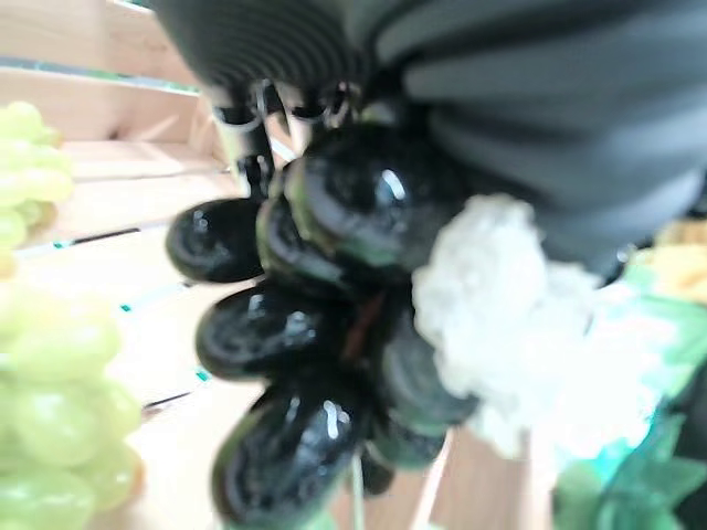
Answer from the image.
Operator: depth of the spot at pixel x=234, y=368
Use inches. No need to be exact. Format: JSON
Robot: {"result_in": 3}
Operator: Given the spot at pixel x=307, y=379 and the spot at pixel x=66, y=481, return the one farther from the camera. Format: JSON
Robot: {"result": "spot at pixel x=66, y=481"}
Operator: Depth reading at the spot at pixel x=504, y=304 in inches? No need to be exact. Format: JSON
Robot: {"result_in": 2}
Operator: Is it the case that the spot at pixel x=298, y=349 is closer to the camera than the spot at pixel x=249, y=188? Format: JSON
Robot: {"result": true}
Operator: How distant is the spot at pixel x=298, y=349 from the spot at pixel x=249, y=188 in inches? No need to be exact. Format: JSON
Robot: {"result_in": 3}
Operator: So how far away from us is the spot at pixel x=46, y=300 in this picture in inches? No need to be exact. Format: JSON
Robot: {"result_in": 4}
